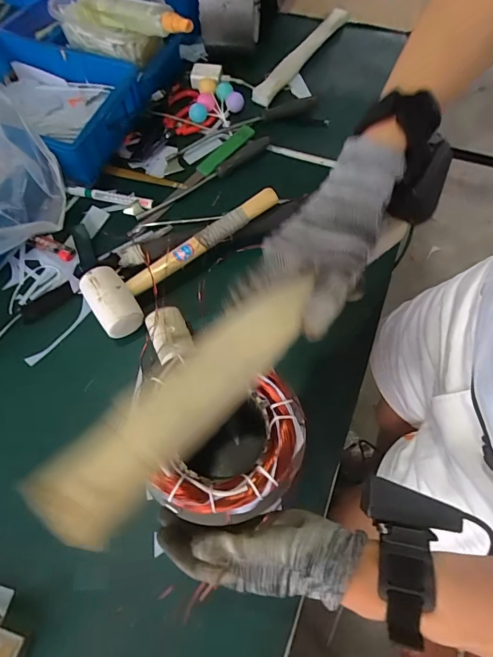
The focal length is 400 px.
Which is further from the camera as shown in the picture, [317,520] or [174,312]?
[174,312]

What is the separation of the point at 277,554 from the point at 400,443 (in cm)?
34.4

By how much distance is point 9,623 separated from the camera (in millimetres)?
417

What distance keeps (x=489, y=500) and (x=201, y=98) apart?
2.300 ft

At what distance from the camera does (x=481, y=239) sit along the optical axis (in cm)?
130.2

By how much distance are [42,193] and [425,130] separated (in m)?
0.455

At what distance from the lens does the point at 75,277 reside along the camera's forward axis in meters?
0.567

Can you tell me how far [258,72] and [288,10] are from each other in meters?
0.206

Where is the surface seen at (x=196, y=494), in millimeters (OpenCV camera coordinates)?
(-39, 127, 310)

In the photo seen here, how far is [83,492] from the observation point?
0.215 m

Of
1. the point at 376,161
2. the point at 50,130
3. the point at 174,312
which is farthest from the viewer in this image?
the point at 50,130

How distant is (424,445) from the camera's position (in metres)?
0.468

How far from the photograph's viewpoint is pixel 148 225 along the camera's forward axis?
1.982 ft

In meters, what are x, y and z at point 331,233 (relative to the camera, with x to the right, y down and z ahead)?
(0.059, -0.065, 0.281)

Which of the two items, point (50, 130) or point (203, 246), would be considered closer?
point (203, 246)

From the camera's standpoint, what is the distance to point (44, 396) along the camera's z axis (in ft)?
1.701

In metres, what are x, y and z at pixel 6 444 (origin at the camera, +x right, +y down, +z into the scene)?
(-0.293, 0.142, 0.494)

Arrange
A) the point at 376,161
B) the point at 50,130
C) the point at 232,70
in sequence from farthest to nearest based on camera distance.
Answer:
the point at 232,70 → the point at 50,130 → the point at 376,161

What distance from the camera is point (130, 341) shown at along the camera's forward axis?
1.784 feet

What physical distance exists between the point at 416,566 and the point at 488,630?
0.048 meters

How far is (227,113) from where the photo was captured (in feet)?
2.242

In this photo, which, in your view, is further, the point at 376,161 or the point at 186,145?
the point at 186,145

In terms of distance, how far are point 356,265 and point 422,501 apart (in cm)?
18.7
